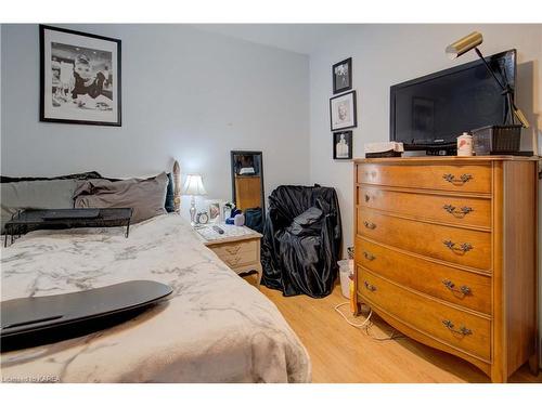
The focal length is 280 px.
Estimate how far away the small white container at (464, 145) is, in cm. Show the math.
Opposite edges: (464, 132), (464, 156)
Physical span ≈ 12.7 cm
Span in pixels = 156 − 132 = 24 px
Distance from the camera = focal length × physical span ÷ span in pixels = 280 × 12.7 ÷ 24 = 148.2 cm
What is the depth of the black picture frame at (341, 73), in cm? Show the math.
Opposite edges: (341, 60), (341, 92)
Physical span ≈ 31.5 cm
Span in pixels = 92 − 60 = 32 px
Distance from the camera = focal length × physical span ÷ span in pixels = 280 × 31.5 ÷ 32 = 275.6 cm
